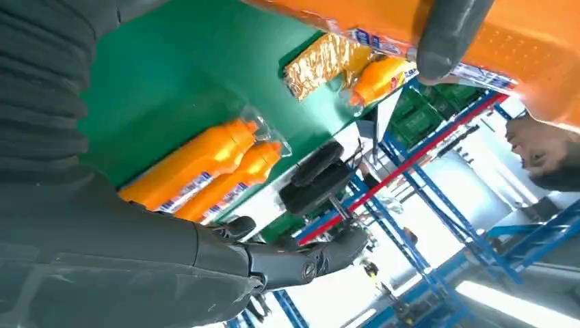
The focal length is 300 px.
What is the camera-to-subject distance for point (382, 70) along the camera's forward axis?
559 mm

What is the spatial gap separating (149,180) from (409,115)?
98.34 inches

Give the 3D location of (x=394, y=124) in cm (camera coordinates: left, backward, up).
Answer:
(-90.5, -254.9, 36.4)

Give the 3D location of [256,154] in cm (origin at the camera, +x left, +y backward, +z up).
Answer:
(6.2, -55.8, 2.1)

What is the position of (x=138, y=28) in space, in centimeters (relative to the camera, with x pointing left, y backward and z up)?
(13.7, -26.4, 12.4)

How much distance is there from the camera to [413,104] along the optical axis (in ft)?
8.456

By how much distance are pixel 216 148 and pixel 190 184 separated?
67 millimetres

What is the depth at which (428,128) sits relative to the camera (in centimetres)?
249.6

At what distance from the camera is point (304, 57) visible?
1.451 feet

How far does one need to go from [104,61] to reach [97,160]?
155 mm

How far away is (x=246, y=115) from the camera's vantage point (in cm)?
47.3

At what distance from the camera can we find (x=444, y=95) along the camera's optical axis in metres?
2.525

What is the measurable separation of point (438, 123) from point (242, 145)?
2457 millimetres

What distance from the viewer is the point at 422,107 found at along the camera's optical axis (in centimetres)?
252.7

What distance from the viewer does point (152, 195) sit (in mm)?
419

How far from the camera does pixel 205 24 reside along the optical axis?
11.95 inches
